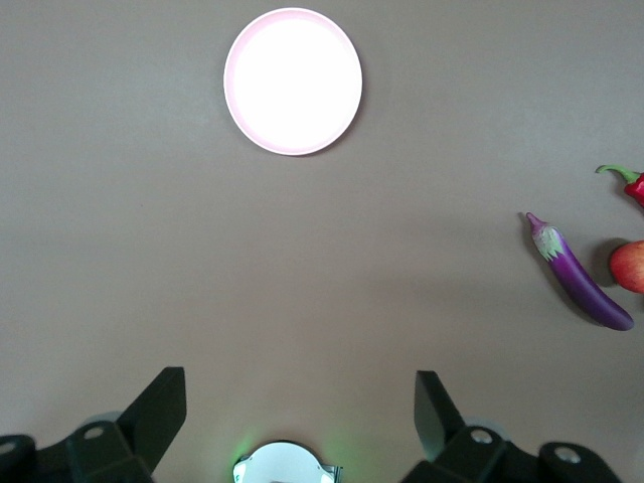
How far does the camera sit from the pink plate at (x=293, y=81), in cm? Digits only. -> 56.7
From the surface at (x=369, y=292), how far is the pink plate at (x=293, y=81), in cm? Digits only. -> 34.4
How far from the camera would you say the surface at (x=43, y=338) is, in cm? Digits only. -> 68.1
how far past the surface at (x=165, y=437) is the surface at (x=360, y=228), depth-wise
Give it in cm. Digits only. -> 48.1
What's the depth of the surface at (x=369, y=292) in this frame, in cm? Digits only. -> 63.4
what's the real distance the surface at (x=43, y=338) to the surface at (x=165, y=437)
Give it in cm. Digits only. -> 71.0
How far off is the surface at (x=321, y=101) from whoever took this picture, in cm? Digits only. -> 57.2
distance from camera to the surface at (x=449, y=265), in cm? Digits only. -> 62.0
